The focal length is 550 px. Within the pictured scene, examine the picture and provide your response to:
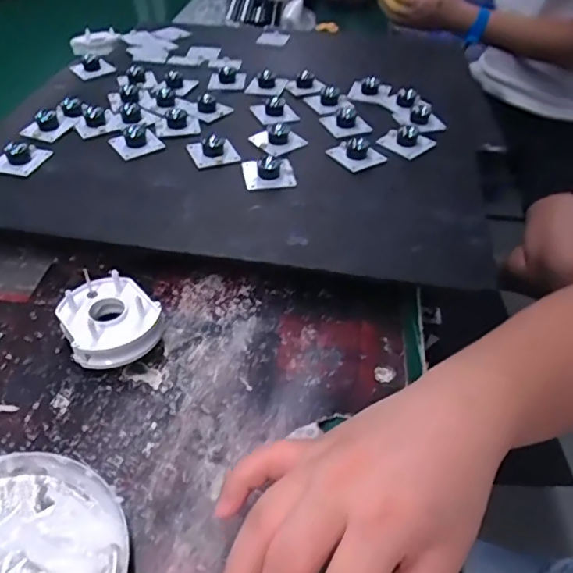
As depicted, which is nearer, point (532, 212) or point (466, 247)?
point (466, 247)

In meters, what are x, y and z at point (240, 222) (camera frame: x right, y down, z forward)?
(-0.037, -0.052, 0.447)

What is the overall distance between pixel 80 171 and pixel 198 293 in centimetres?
17.7

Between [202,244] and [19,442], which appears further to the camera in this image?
[202,244]

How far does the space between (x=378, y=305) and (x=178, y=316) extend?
0.15m

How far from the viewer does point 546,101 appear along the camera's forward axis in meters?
1.11

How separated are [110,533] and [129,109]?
425 millimetres

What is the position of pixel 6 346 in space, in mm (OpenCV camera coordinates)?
(-198, 42, 387)

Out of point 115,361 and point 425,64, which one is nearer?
point 115,361

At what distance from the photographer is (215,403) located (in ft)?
1.16

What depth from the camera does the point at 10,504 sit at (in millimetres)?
300

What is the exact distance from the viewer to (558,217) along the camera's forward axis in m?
1.02

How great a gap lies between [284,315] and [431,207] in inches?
6.16

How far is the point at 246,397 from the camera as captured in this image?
1.176 feet

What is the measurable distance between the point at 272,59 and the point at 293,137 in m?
0.42

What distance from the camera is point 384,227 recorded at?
17.63 inches

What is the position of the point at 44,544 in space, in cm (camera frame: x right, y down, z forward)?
(-12.4, 13.2, 28.0)

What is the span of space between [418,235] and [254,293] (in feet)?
0.46

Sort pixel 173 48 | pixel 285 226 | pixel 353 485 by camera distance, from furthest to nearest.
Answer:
1. pixel 173 48
2. pixel 285 226
3. pixel 353 485

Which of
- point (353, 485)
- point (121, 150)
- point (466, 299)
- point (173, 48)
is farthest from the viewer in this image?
point (173, 48)

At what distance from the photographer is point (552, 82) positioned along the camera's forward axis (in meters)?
1.06

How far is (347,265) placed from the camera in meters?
0.41

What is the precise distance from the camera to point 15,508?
0.979ft
